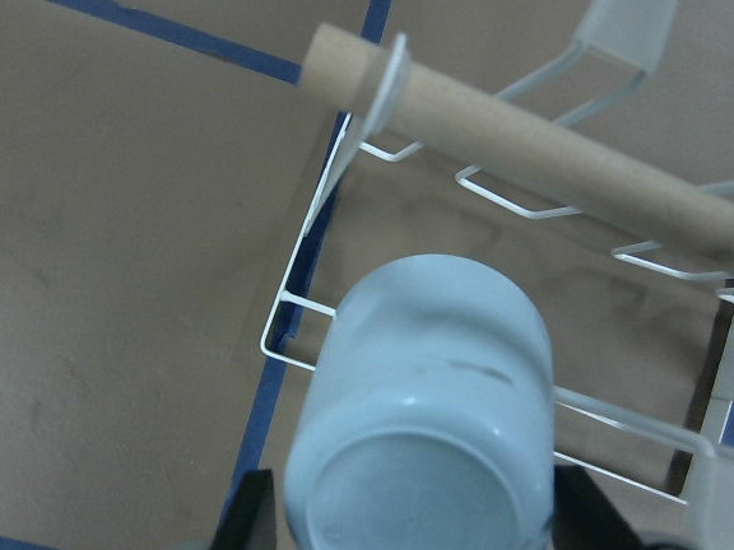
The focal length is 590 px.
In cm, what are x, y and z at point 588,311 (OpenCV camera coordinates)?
(10.9, 1.8, 29.3)

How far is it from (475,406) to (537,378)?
26mm

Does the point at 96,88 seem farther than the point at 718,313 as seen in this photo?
No

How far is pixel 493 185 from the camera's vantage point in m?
0.29

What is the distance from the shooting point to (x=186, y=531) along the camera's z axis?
257mm

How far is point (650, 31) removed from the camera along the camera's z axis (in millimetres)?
133

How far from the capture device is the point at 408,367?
125 millimetres

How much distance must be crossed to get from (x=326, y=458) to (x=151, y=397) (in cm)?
16.5

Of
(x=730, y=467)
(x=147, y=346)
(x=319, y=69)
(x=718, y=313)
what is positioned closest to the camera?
(x=319, y=69)

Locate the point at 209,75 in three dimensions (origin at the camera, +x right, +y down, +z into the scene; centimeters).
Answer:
(-7.2, -9.1, 27.2)

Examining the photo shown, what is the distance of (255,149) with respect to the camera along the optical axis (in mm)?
273

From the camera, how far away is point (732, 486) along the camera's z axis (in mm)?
132

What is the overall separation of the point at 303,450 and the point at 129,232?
176 millimetres

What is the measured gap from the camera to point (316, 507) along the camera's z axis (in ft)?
0.40

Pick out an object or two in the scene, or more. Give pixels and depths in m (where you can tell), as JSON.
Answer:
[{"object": "white wire rack", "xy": [307, 302]}, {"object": "IKEA cup", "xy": [421, 419], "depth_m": 0.115}]

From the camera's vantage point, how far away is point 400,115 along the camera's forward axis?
107mm

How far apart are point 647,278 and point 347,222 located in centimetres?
15.5

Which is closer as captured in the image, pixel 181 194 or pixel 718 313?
pixel 181 194
